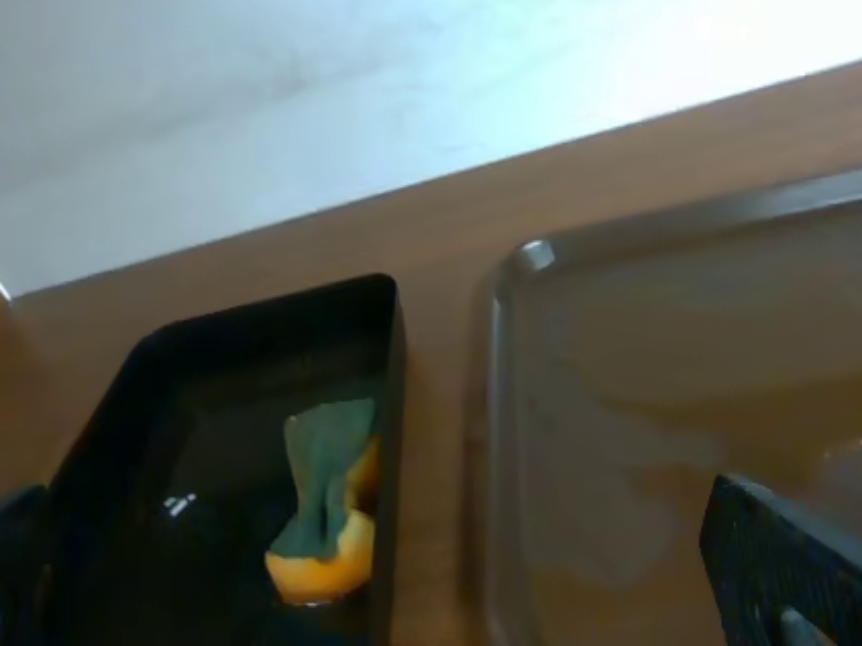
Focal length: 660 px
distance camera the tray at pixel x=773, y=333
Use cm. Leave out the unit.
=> 31.8
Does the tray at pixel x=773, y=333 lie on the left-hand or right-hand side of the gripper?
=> right
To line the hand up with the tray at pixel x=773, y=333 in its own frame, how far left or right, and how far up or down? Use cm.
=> right 18.9, then down 9.1
